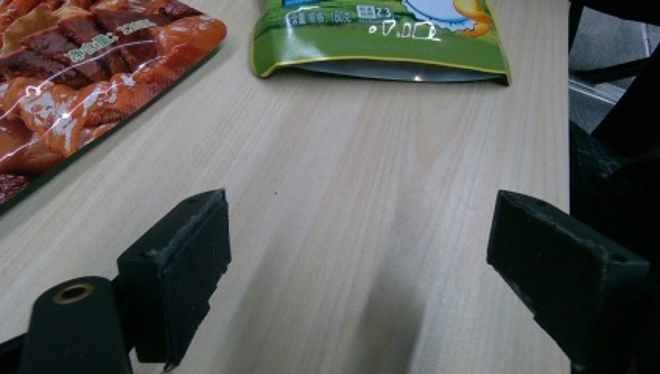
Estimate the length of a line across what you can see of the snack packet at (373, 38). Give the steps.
Actual size ~ 13.2 cm
Endpoints: (253, 35), (500, 42)
Apparent size = sqrt((500 - 253)**2 + (42 - 35)**2) = 247 px
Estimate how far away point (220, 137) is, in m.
0.145
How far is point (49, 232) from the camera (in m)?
0.117
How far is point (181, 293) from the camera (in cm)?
6.6
